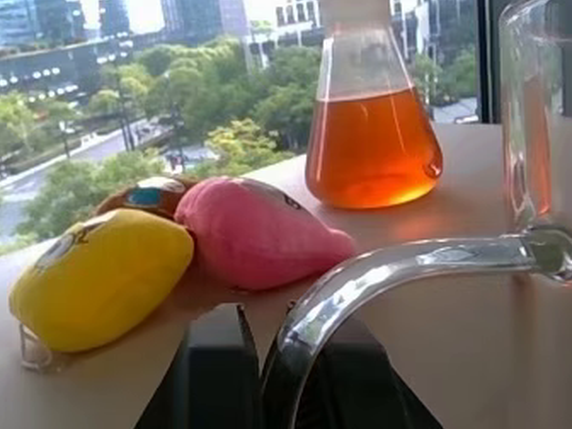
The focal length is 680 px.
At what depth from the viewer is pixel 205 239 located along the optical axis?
391mm

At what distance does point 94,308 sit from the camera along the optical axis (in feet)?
1.104

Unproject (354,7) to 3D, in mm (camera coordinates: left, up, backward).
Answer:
(-44, 138, -472)

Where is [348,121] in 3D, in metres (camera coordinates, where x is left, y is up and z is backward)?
(-0.043, 0.067, -0.504)

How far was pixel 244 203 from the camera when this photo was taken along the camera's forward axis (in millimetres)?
388

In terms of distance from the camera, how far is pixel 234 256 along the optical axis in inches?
15.12

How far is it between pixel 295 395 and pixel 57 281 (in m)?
0.287

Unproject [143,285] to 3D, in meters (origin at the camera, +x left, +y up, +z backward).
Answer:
(0.075, -0.037, -0.353)

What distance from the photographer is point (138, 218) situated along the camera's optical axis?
14.31 inches

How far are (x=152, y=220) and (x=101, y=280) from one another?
1.82 inches

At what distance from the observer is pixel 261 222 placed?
1.261 ft

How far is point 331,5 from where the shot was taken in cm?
48.0

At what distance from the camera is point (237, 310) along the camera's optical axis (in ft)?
0.286

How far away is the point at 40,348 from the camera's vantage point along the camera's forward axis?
0.364m

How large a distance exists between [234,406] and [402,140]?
44.9 cm

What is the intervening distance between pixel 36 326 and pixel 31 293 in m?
0.017

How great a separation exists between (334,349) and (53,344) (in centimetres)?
29.4
